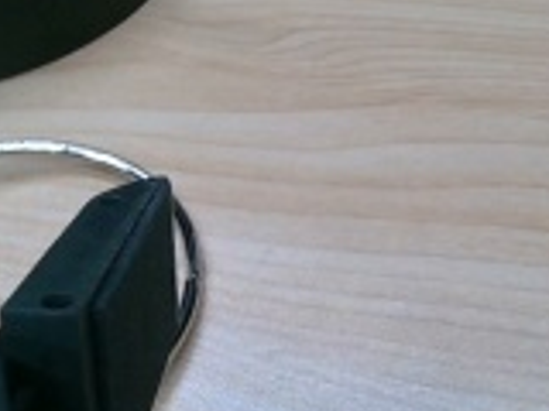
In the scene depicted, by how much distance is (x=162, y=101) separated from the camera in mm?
215

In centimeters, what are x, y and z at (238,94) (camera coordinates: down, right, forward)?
(-3.2, -1.0, 21.4)

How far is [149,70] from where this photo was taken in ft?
0.736

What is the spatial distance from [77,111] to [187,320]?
0.280 feet

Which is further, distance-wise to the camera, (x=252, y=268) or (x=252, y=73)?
(x=252, y=73)

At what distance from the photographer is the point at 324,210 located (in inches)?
7.14

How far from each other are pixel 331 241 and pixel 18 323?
4.26 inches

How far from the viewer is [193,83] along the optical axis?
0.219 metres

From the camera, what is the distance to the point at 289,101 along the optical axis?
211 mm

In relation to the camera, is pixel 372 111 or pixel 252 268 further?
pixel 372 111

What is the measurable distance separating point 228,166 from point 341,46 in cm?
6.0

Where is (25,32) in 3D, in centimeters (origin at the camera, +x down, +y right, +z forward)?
(-5.0, -7.1, 21.9)

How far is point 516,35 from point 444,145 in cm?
5.6

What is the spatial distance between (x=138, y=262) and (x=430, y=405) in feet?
0.260

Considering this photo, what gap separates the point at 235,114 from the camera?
20.8cm

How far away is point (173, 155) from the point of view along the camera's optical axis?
19.9 centimetres

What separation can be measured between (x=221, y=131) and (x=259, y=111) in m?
0.013

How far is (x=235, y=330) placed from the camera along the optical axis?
0.524ft

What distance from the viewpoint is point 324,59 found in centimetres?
22.2

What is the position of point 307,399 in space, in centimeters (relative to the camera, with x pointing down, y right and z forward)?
(3.8, 0.7, 14.7)
